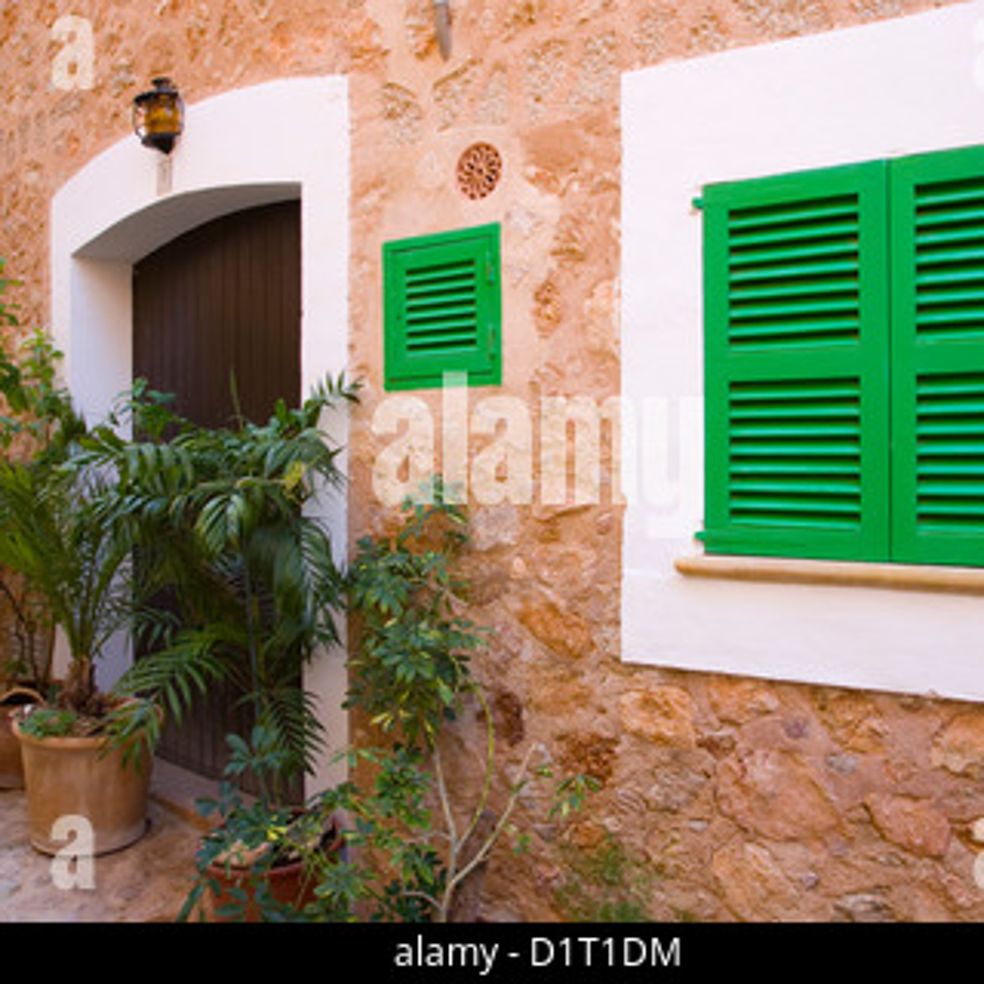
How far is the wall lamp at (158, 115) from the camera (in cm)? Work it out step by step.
Endpoints: (162, 76), (162, 154)
True span ≈ 31.5 cm
Apparent span = 154 − 76 = 78 px
Focal length ≈ 840 px
Depth = focal length × true span / apparent span = 840 × 31.5 / 78 = 339.2 cm
